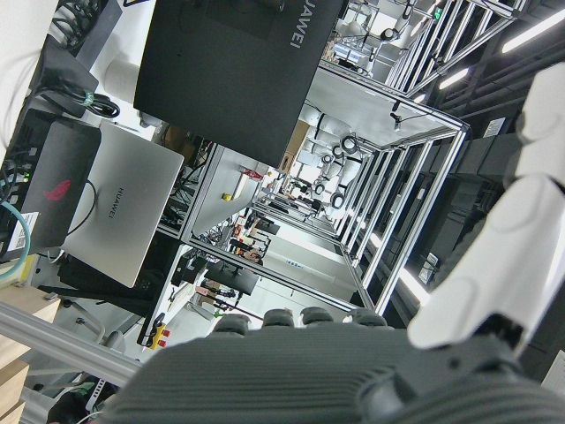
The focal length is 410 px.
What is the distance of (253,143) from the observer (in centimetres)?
74.4

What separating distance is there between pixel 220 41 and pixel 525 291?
2.345 feet

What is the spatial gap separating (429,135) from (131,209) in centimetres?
216.0

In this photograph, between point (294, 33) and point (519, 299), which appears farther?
point (294, 33)

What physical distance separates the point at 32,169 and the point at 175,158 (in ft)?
0.863

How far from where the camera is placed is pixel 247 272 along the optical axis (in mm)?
2535

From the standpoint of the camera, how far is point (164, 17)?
72.7 cm

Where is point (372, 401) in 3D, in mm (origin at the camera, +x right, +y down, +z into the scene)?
(21, 44, 96)

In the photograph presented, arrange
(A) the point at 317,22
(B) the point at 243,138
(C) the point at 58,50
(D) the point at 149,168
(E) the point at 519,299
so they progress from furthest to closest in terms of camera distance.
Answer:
1. (D) the point at 149,168
2. (B) the point at 243,138
3. (A) the point at 317,22
4. (C) the point at 58,50
5. (E) the point at 519,299

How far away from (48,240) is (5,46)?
1.278 feet

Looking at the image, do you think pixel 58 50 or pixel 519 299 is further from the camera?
pixel 58 50

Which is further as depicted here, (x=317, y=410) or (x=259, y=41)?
(x=259, y=41)

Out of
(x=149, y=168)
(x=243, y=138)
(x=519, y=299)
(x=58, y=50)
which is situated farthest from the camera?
(x=149, y=168)

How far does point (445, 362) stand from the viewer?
9.6 cm

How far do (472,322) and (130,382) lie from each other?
0.088 metres

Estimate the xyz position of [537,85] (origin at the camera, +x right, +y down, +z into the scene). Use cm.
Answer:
(10.2, -5.2, 16.4)

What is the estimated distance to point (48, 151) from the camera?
2.185 feet

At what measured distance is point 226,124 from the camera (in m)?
0.746

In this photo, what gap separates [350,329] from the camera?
12.4cm

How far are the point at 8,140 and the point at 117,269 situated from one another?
1.209ft

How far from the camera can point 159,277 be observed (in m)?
2.168

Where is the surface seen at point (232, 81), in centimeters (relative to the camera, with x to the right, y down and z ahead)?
(-9.1, -23.6, 72.6)

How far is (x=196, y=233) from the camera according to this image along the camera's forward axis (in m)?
2.227
